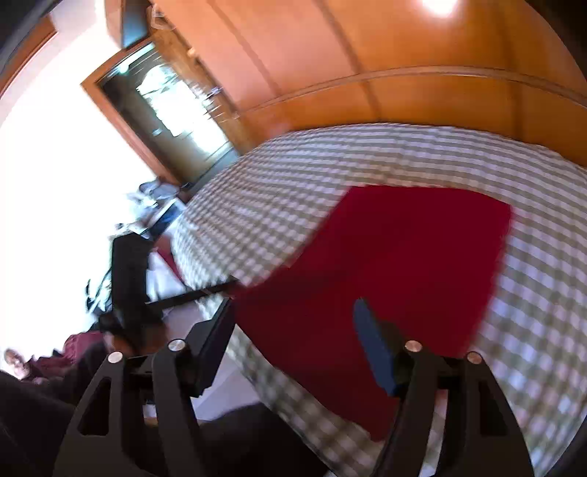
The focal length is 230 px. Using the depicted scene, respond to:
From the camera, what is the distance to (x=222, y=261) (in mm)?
420

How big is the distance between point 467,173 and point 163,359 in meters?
0.363

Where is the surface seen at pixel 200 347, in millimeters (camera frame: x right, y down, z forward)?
(-35, 39, 76)

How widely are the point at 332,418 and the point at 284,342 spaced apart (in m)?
0.106

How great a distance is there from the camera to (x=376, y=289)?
22.6 centimetres

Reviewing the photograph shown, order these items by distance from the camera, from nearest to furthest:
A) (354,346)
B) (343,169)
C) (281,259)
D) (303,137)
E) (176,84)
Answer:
(354,346), (281,259), (343,169), (303,137), (176,84)

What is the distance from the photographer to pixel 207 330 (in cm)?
8.6

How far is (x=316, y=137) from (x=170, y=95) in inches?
130.58

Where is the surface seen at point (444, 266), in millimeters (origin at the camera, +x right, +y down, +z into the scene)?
(156, 20, 195)

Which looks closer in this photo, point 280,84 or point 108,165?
point 280,84

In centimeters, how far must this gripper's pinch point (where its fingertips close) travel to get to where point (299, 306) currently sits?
14.2

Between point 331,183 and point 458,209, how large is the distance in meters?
0.222

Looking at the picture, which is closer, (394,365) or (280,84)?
(394,365)

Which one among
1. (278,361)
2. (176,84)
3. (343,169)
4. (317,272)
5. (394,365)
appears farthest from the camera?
(176,84)

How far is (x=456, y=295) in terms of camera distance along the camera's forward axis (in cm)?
17.1

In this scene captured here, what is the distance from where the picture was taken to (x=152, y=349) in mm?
191

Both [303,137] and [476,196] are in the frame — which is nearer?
[476,196]

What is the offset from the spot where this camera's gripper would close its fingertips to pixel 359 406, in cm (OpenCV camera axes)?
(5.9, 10.5, 2.9)

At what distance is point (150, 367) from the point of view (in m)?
0.064

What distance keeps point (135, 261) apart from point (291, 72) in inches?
28.09

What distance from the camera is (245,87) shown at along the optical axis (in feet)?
2.611

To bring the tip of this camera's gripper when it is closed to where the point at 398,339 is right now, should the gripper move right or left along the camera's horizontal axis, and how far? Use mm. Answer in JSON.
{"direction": "right", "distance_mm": 42}

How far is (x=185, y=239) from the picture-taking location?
0.604 metres

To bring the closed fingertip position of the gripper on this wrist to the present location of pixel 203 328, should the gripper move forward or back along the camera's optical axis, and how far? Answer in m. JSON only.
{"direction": "back", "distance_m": 0.041}

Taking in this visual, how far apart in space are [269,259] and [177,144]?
11.014ft

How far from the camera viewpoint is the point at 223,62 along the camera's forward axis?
2.333 feet

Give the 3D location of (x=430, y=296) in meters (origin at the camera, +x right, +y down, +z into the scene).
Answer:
(0.134, 0.048, 0.187)
